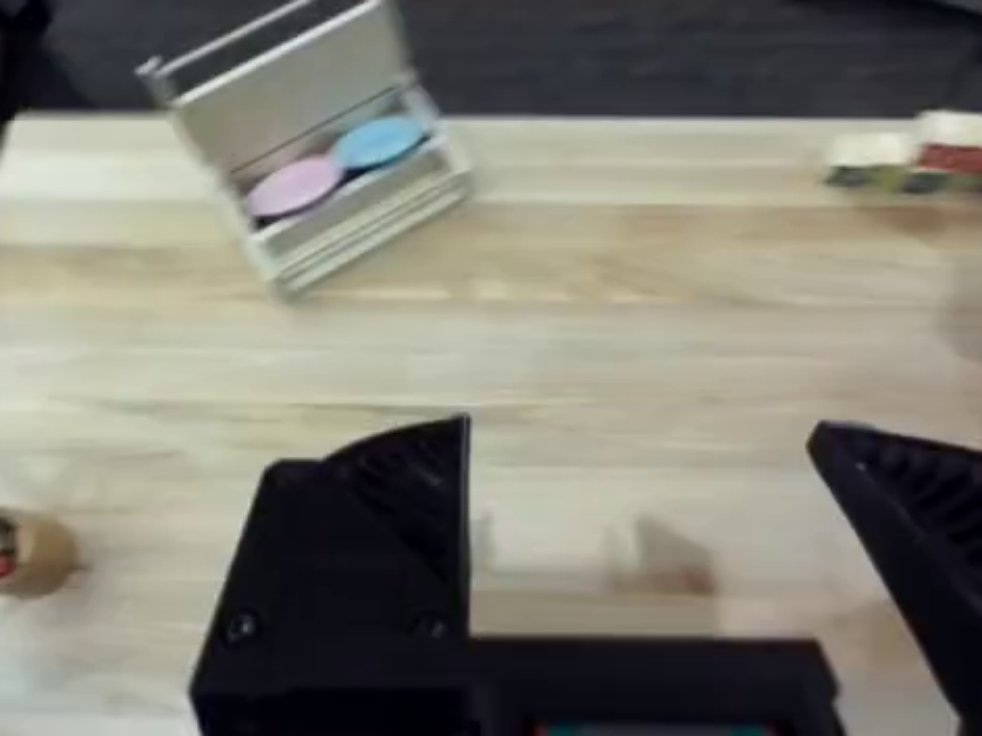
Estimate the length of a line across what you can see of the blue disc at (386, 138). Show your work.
Actual size ≈ 7.4 cm
Edge pixels: (337, 163), (417, 123)
Apparent size = sqrt((417 - 337)^2 + (163 - 123)^2) = 89 px
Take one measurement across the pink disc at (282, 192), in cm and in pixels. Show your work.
Actual size ≈ 7.7 cm
Edge pixels: (251, 209), (336, 166)
Apparent size = sqrt((336 - 251)^2 + (209 - 166)^2) = 95 px
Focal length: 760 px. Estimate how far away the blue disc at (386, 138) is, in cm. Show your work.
Distance from the camera = focal length * actual size / apparent size = 760 * 7.4 / 89 = 63.2 cm
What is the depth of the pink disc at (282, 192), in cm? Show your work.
Distance from the camera = focal length * actual size / apparent size = 760 * 7.7 / 95 = 61.6 cm
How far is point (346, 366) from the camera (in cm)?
60.6
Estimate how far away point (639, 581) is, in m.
0.55
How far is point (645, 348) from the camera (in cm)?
59.6
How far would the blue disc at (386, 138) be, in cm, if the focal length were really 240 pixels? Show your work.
Distance from the camera = focal length * actual size / apparent size = 240 * 7.4 / 89 = 20.0 cm
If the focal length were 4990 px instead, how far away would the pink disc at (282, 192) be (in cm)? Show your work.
Distance from the camera = focal length * actual size / apparent size = 4990 * 7.7 / 95 = 404.5 cm
